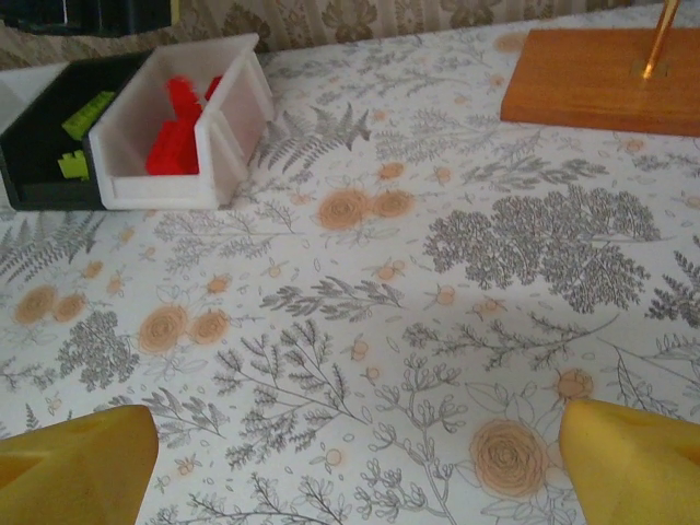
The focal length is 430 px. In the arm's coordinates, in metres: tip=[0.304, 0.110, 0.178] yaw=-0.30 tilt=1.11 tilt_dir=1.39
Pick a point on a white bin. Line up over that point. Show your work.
White bin: pixel (236, 114)
Spot straight below the gripper: (432, 519)
Error right in the picture ≈ -0.132 m
Error up in the picture ≈ 0.321 m
Picture right, in the arm's axes = (cos(yaw), sin(yaw)) = (cos(-0.30), sin(-0.30)) = (0.955, -0.296)
Picture up, in the arm's axes = (-sin(yaw), cos(yaw)) = (0.296, 0.955)
Move = error right * picture right + error up * picture up = -0.132 * (0.955, -0.296) + 0.321 * (0.296, 0.955) = (-0.031, 0.346) m
Goal = tip + move = (0.304, 0.110) + (-0.031, 0.346) = (0.273, 0.456) m
Distance to move = sqrt((-0.031)^2 + 0.346^2) = 0.347 m
Lined up before moving (within 0.02 m)? 0.347 >= 0.02, so no
